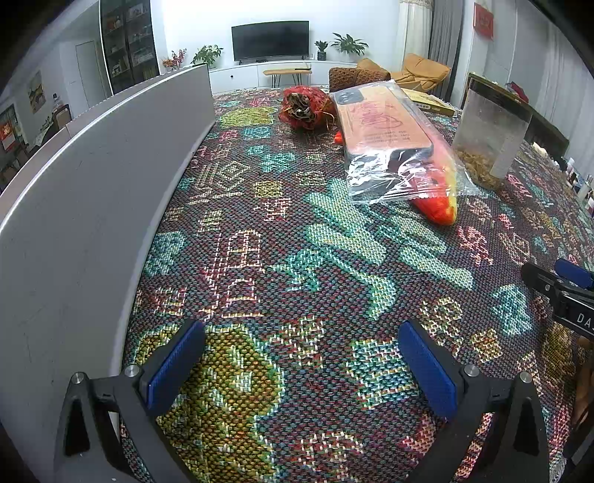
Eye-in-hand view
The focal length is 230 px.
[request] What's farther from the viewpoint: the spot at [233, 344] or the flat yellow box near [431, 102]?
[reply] flat yellow box near [431, 102]
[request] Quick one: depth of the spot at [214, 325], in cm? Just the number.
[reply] 10.7
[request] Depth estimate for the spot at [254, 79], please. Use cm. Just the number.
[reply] 193.4
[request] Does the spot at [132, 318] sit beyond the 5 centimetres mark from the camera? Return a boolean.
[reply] true
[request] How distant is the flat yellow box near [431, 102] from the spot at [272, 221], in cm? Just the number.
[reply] 47.8
